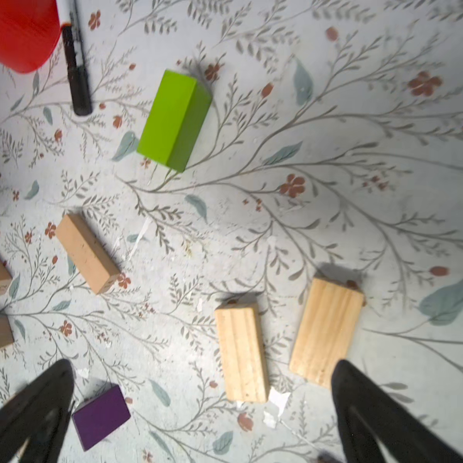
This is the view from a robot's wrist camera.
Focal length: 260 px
If the picture were mirrored top-to-bottom, would the purple block at <102, 413> then sit nearer the top edge than the green block at <181, 103>? Format: JSON
=> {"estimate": "yes"}
After a 180-degree roll of the camera about its lens axis, is the pale wood block at <333, 303> pictured to the right or left of the purple block at <102, 413>? Format: JSON
=> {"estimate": "left"}
Of the pale wood block at <333, 303> and the green block at <181, 103>, how many sit further left in the photo than the green block at <181, 103>: one or none? Format: JSON
=> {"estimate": "none"}
To slide the purple block at <102, 413> away from the green block at <181, 103>, which way do I push it, right or left, from the camera's view? Format: JSON
=> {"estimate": "left"}
